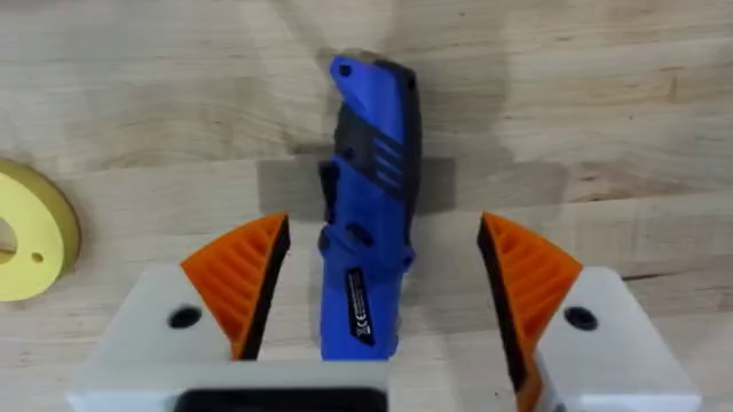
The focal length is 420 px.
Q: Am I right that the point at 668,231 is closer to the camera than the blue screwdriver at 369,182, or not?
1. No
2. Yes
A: 1
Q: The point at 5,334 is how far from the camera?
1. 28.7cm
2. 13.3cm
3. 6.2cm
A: 1
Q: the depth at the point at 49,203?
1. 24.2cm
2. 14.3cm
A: 1
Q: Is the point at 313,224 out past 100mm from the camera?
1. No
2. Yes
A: 2
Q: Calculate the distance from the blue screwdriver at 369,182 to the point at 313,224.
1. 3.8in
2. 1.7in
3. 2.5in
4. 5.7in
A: 3
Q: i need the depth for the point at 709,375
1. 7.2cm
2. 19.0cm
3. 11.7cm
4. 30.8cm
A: 4
